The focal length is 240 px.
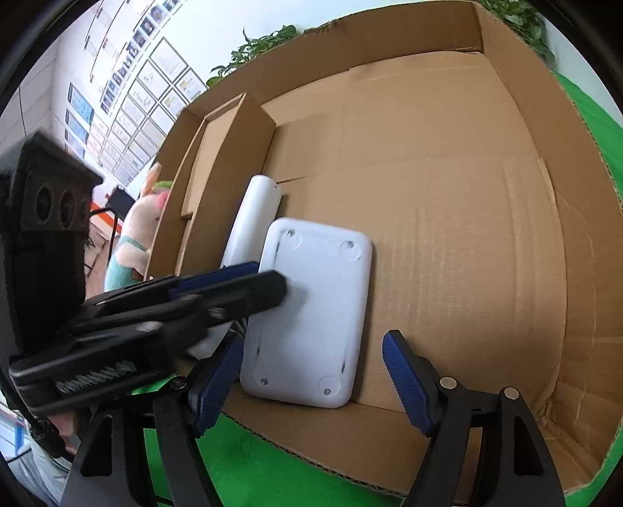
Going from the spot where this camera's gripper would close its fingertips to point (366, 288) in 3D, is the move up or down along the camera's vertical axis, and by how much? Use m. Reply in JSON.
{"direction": "up", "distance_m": 0.027}

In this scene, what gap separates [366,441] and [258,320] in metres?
0.084

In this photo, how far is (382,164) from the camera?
0.480 feet

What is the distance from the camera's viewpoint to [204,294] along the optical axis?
97 mm

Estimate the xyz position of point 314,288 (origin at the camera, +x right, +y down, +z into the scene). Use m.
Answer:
(0.002, 0.010, 0.128)

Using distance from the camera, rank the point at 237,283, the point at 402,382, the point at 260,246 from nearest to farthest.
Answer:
1. the point at 402,382
2. the point at 237,283
3. the point at 260,246

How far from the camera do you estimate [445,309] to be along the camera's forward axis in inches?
4.17

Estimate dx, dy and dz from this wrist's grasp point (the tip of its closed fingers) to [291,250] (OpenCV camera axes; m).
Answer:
(-0.012, -0.047, 0.004)

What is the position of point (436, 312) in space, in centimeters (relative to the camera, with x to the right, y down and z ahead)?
(6.3, 2.1, 10.8)

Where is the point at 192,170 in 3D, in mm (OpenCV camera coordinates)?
(-122, -102, 209)

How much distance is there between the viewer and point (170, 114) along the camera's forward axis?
4.103 feet

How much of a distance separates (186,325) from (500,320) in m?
0.141

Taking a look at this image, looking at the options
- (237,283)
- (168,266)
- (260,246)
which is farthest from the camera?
(168,266)

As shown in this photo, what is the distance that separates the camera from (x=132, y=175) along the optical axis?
7.190 feet

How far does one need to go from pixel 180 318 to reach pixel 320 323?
6.9 centimetres

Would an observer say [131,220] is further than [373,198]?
Yes

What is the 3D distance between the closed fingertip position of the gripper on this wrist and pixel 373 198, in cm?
9.2

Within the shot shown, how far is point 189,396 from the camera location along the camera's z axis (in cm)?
6.5

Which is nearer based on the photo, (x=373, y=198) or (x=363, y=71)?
(x=373, y=198)

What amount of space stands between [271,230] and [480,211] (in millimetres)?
120

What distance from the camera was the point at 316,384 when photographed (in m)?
0.115

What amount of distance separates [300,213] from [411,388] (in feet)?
0.453

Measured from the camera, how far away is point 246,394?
133 millimetres

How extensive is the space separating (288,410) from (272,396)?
0.040 feet

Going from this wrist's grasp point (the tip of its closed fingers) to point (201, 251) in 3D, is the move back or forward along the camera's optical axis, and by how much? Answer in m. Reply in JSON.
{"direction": "forward", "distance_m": 0.041}

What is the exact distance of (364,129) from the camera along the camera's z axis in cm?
16.2

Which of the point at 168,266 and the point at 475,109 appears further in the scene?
the point at 168,266
